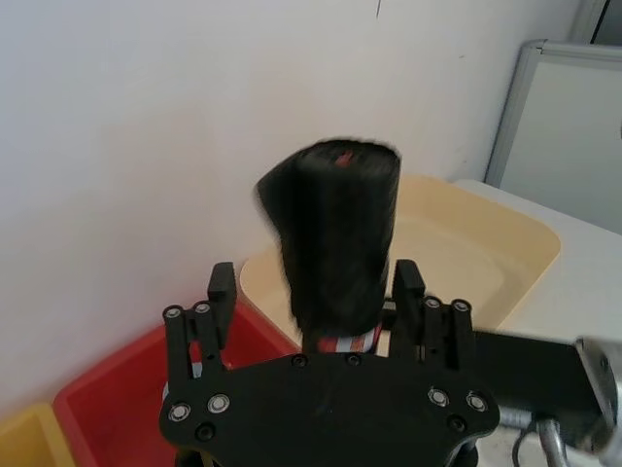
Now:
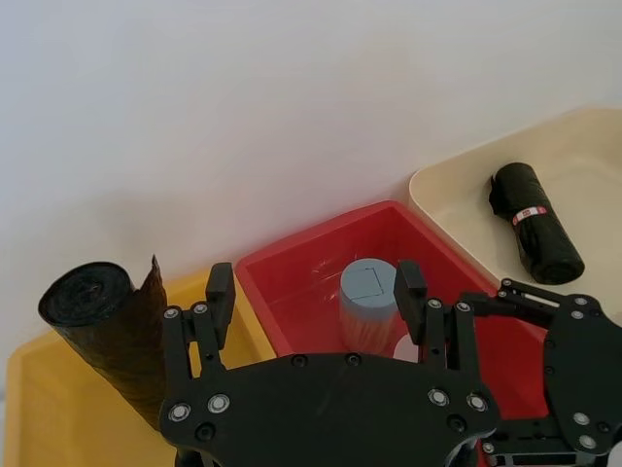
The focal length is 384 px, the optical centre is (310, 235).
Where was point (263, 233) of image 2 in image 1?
[87, 354]
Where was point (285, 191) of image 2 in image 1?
[103, 308]
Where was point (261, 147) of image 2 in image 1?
[62, 274]
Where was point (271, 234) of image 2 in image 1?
[97, 353]
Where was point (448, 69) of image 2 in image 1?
[253, 170]
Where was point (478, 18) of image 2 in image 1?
[270, 127]
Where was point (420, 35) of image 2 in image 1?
[215, 148]
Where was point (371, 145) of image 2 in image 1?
[192, 247]
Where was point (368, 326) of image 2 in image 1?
hidden
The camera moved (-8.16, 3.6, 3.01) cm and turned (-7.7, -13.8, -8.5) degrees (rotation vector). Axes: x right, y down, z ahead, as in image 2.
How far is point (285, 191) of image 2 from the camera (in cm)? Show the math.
In image 1: (103, 308)
Lens distortion: small
With the camera's turn undone = (103, 308) rotated by (7.7, 13.8, 8.5) degrees = (208, 230)
Parallax in x = 208 - 285 = -77 px
Pixels from centre = 208 - 310 = -102 px
Depth = (focal length * move right - pixels from centre * move ahead) / parallax = (384 * (-8.16) - (-102) * 3.01) / (-77) = (-3133.44 - (-307.02)) / (-77) = -2826.42 / (-77) = 36.7 cm
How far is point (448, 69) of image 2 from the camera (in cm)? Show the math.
In image 1: (253, 170)
Lens distortion: small
With the camera's turn undone = (253, 170) rotated by (7.7, 13.8, 8.5) degrees = (360, 115)
Parallax in x = 360 - 448 = -88 px
Pixels from centre = 360 - 310 = 50 px
Depth = (focal length * move right - pixels from centre * move ahead) / parallax = (384 * (-8.16) - 50 * 3.01) / (-88) = (-3133.44 - 150.5) / (-88) = -3283.94 / (-88) = 37.3 cm
